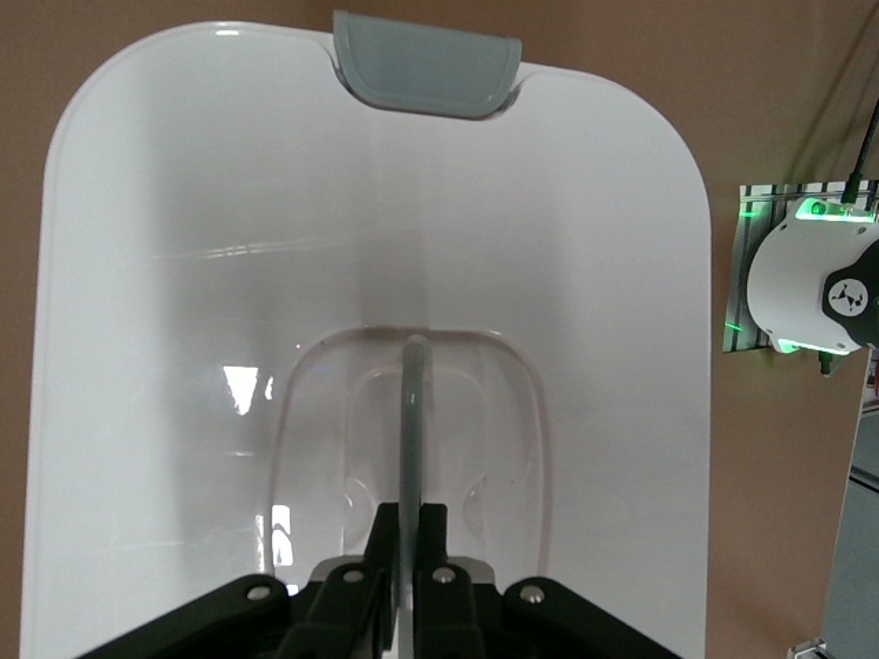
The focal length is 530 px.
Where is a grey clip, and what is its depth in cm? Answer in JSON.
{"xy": [404, 67], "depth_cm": 18.6}
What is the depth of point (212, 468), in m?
0.194
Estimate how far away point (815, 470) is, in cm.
73.3
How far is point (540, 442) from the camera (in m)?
0.221
